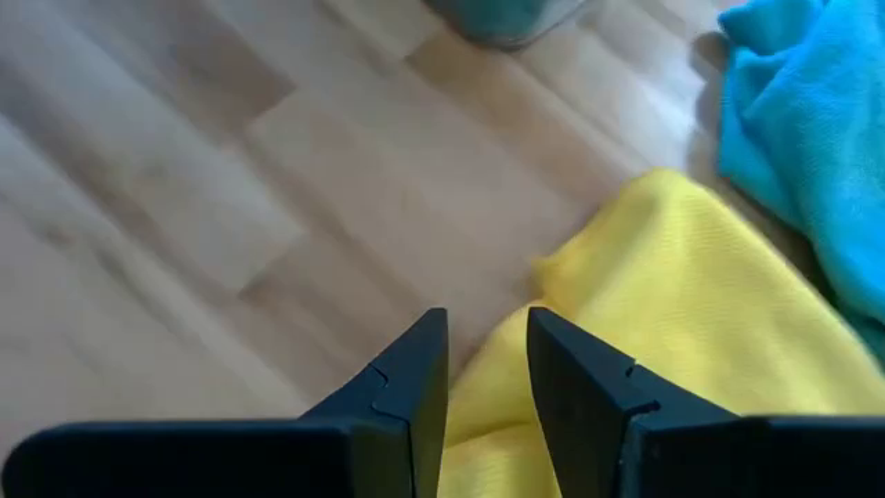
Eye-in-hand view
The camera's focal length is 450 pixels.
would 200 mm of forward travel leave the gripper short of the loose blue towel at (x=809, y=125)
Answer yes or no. No.
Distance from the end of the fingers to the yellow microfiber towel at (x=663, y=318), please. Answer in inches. 3.4 in in a straight line.
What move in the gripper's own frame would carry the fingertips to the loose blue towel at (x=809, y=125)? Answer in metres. The hand-frame displacement from the fingertips to the loose blue towel at (x=809, y=125) is 0.152 m right, 0.038 m up and 0.113 m forward.
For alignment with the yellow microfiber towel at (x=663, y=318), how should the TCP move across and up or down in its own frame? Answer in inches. Move the gripper 2.6 in right and 1.0 in down.
